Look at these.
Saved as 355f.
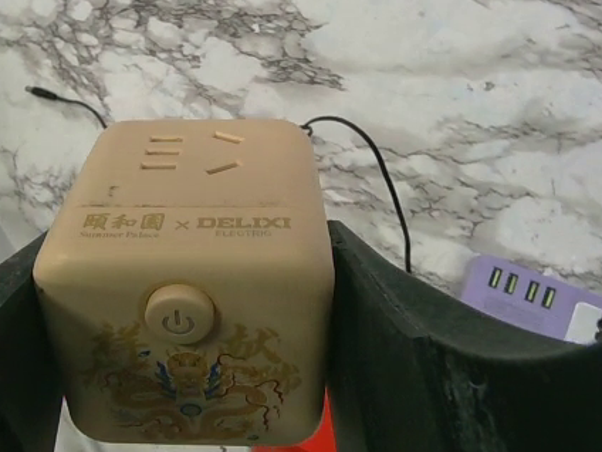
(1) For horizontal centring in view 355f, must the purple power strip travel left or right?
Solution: left
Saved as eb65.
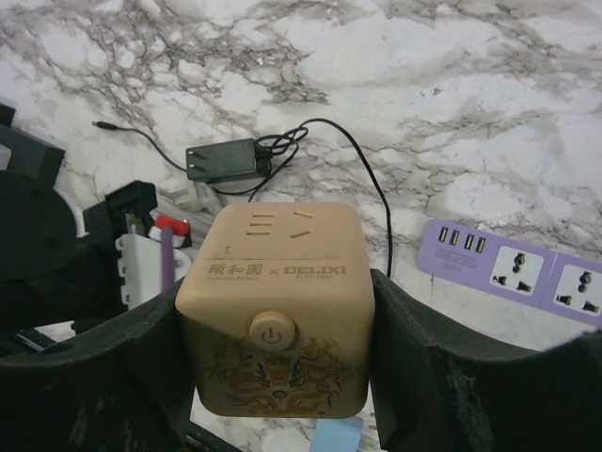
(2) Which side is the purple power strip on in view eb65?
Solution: right
